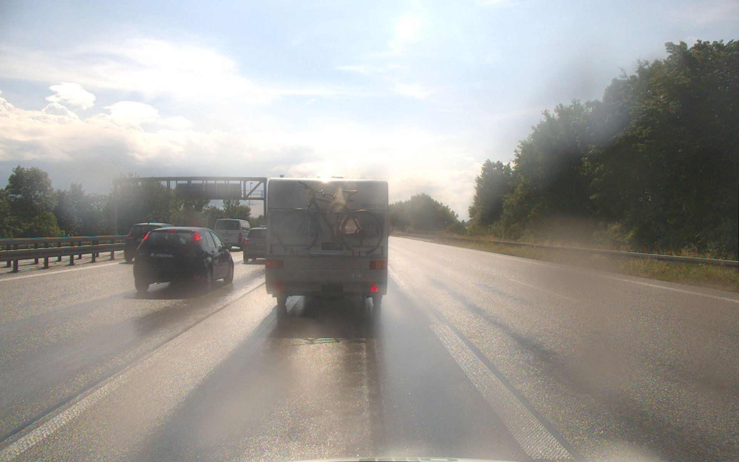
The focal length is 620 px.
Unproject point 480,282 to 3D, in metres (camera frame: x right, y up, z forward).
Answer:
(3.08, -1.54, 18.23)

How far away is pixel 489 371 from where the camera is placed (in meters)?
6.65

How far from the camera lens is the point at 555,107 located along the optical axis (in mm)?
43944

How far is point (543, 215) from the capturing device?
46366 mm

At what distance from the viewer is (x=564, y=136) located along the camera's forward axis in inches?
1654

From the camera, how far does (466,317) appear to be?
10984 mm

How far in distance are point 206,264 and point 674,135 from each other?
2203 cm

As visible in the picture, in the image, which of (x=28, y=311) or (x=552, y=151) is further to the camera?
(x=552, y=151)

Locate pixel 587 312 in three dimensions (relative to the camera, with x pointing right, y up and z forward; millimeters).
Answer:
(3951, -1523, 11594)

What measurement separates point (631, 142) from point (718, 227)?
7.39m

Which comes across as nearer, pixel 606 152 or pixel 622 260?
pixel 622 260

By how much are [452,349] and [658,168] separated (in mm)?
26049

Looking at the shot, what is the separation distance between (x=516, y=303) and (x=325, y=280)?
468 centimetres

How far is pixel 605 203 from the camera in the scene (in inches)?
1412

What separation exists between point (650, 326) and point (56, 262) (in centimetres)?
2318

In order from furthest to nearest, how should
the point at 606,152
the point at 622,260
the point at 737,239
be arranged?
1. the point at 606,152
2. the point at 622,260
3. the point at 737,239

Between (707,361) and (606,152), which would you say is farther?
(606,152)

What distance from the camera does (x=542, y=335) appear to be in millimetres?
8995

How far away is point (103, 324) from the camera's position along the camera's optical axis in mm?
9910

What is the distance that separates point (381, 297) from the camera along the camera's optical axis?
35.4ft

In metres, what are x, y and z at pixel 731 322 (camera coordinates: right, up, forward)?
(6.03, -1.54, 10.54)

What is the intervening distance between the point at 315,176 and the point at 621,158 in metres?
25.1

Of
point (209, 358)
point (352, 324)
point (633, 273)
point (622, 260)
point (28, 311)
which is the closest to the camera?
point (209, 358)
